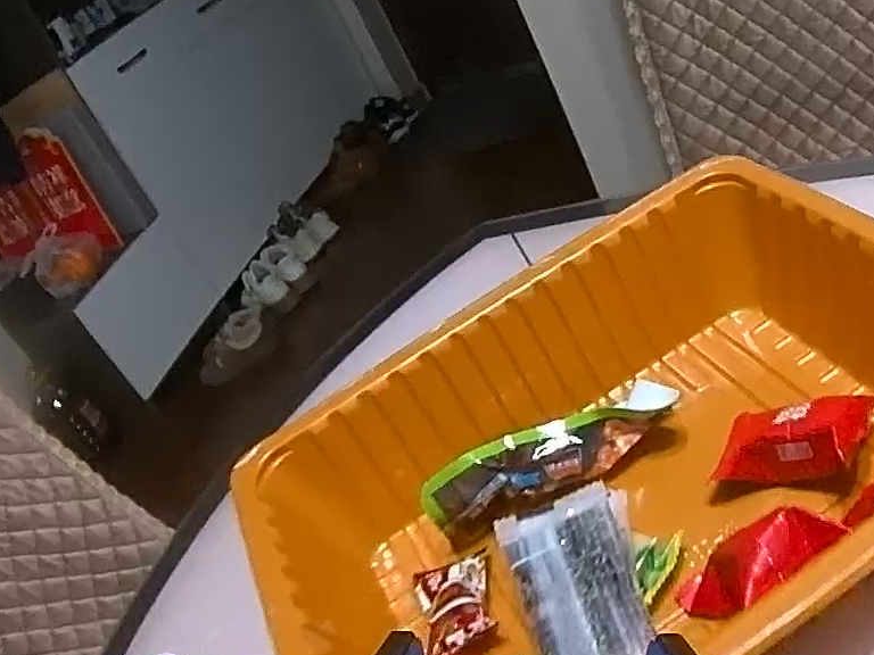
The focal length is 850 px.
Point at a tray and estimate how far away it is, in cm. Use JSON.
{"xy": [748, 290], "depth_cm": 39.3}
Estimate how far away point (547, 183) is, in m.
2.185
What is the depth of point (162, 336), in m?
2.121
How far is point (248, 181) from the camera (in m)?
2.391
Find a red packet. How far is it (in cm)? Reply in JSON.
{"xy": [810, 439], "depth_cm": 29.7}
